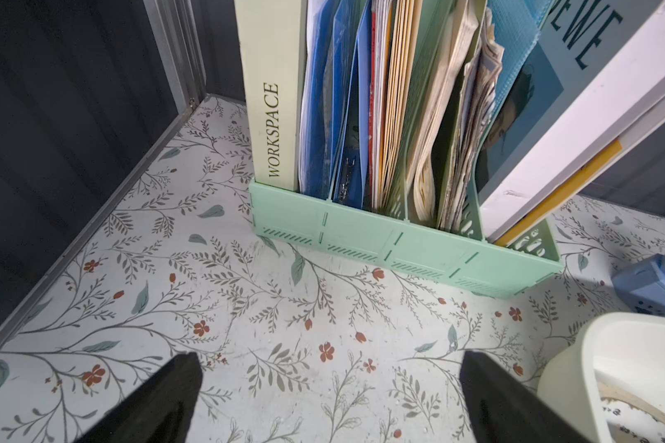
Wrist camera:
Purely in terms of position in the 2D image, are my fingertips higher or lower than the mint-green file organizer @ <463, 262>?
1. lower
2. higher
1
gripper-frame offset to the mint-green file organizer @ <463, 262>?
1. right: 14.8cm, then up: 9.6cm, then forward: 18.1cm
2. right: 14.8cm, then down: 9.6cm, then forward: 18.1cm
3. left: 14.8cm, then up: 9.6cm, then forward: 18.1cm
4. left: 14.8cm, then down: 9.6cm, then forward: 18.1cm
2
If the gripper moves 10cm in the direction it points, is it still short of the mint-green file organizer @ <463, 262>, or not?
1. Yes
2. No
1
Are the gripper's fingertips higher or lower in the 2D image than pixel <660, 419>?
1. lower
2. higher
2
